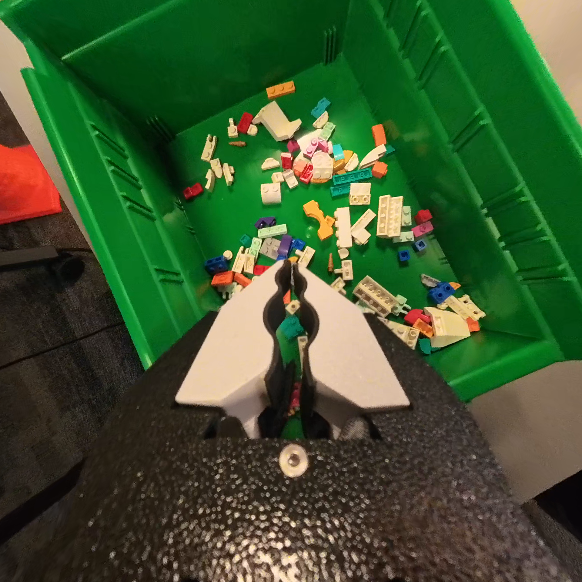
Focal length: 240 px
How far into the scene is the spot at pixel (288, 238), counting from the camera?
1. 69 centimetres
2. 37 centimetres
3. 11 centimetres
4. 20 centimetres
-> 4
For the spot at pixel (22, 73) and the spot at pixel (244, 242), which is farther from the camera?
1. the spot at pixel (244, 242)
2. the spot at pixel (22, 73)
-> 1
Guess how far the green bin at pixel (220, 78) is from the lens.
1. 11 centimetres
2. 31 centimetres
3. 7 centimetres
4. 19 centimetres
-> 4
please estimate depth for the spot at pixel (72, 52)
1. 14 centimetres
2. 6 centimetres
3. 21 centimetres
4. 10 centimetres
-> 1
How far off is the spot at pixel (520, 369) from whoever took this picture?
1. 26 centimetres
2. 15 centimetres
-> 2
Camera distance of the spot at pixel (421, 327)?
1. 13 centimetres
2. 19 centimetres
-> 2
